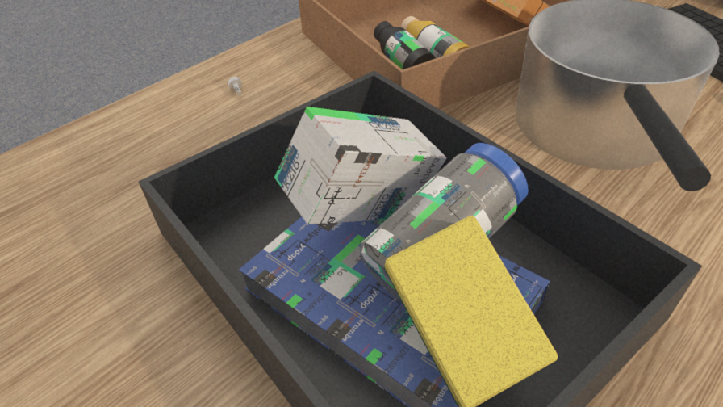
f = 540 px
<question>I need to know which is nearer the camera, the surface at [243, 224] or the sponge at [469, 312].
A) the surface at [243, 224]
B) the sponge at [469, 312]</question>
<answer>B)</answer>
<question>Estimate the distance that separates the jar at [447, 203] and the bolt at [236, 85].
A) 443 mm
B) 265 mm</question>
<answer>A)</answer>
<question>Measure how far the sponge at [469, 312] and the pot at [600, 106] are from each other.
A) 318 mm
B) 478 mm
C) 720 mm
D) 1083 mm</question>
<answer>A)</answer>
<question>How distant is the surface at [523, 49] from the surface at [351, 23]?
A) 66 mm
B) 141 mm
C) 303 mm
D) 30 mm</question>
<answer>C)</answer>
